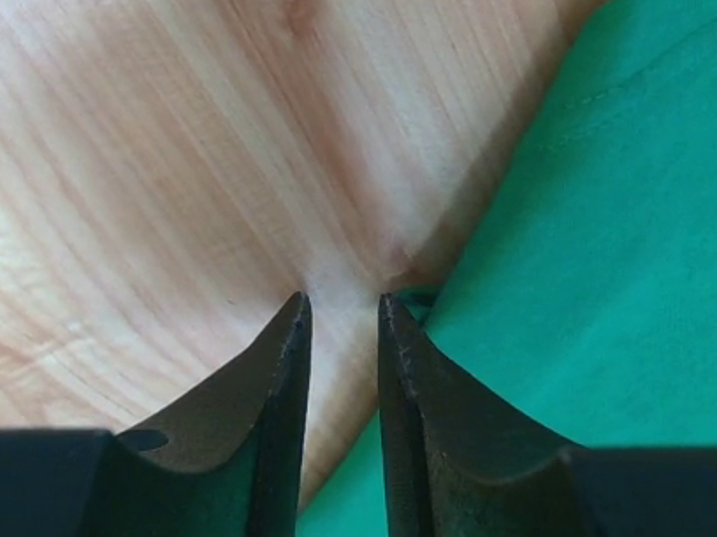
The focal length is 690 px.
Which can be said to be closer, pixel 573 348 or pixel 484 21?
pixel 484 21

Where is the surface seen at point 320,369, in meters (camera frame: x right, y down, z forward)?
(-0.009, 0.024, 0.164)

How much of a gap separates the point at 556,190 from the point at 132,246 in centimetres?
8.9

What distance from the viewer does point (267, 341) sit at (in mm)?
116

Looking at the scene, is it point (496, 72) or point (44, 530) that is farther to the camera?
point (496, 72)

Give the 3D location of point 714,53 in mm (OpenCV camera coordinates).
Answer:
(72, -43, 135)

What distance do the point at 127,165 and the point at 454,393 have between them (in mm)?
73

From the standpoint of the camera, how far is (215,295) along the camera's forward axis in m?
0.146

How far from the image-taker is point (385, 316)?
134 mm

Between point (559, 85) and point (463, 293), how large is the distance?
5.1 centimetres

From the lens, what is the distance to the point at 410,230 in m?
0.147

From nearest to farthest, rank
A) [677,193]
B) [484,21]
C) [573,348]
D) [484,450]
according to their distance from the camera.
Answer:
[484,450], [484,21], [677,193], [573,348]

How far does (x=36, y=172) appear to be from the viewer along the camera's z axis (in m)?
0.122

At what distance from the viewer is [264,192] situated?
0.440 feet

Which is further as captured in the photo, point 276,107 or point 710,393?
point 710,393

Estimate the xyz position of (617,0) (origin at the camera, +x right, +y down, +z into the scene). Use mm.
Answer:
(49, -50, 126)

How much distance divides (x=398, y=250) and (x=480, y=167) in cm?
2.5

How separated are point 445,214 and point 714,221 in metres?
0.067

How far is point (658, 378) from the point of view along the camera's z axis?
19.1 cm

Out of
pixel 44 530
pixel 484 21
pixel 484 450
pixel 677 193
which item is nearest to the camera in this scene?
pixel 44 530

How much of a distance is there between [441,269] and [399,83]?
4.6 cm

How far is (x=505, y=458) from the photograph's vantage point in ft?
0.233

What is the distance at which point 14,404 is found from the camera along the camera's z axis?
151 millimetres
